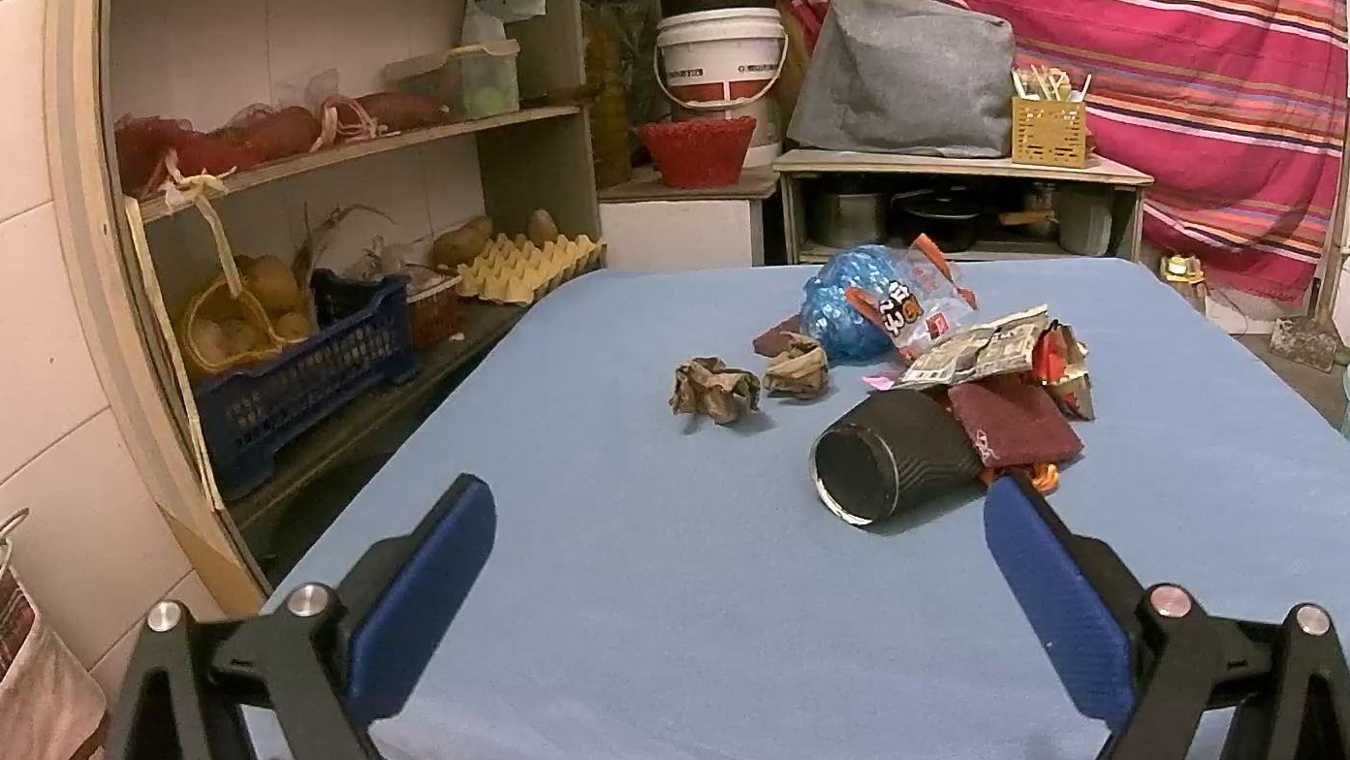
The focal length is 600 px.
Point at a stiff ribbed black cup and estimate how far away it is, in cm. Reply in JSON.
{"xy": [898, 449], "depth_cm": 28.7}
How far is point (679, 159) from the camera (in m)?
1.13
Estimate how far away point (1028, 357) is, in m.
0.33
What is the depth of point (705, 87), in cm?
127.9
